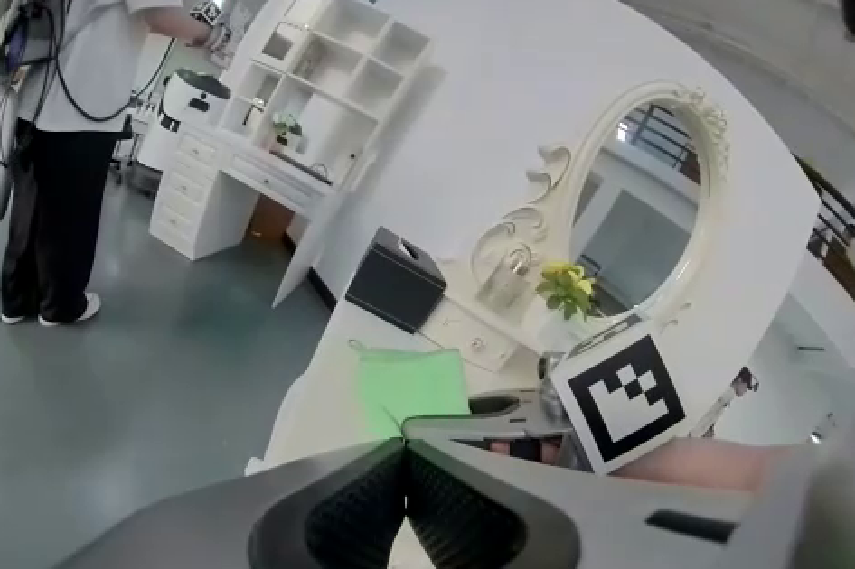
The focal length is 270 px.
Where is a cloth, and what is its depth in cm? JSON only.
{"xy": [416, 385], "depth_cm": 22.3}
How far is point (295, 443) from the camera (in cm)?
16.9
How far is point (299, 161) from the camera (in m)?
1.772
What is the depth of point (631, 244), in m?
2.454
